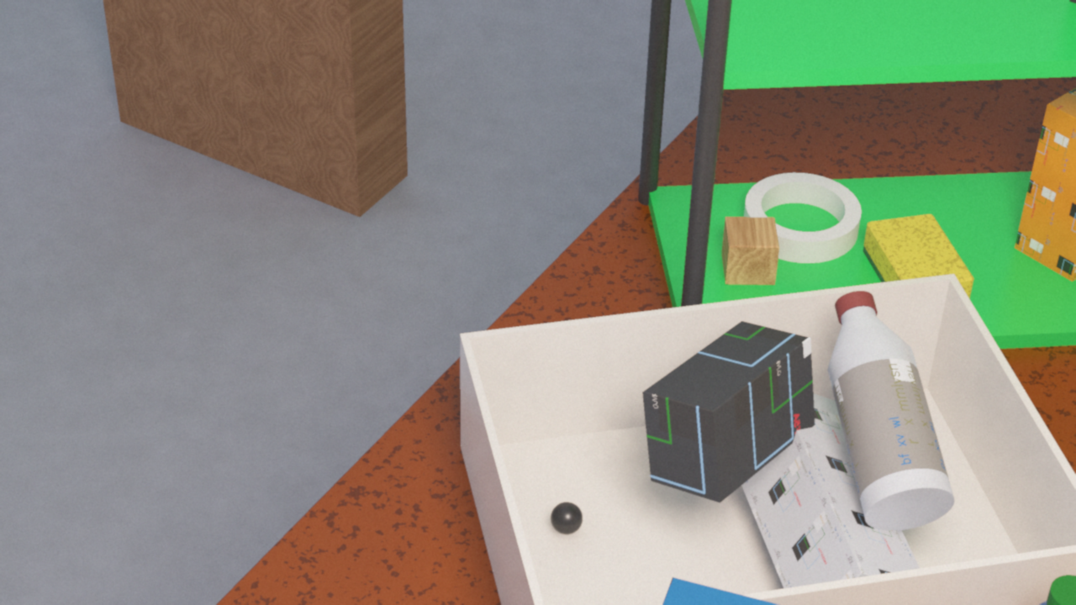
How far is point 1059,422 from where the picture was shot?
156.0 centimetres

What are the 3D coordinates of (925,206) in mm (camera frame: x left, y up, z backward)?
(-359, 89, -1761)

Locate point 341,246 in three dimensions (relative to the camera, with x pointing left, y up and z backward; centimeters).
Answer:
(32.7, 9.3, -316.6)

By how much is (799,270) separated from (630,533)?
0.349 meters

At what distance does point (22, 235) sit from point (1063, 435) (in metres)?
2.084

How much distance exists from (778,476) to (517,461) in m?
0.218

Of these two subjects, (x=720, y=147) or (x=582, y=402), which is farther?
(x=720, y=147)

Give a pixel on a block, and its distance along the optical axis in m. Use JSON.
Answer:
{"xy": [750, 250], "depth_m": 1.641}

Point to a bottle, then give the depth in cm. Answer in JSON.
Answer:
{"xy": [886, 421], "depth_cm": 134.4}

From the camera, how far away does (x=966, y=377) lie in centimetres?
150.0

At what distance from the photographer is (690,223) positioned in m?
1.505

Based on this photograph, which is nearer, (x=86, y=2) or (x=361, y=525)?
(x=361, y=525)

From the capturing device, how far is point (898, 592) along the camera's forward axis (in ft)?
4.173

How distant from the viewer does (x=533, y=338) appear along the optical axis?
1.456m

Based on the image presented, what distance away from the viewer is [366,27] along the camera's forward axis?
302.5 cm

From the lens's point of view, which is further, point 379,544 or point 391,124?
point 391,124

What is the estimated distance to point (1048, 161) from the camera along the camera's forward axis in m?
1.641

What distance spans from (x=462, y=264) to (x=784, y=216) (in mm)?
1435

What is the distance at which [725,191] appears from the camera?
5.818 ft
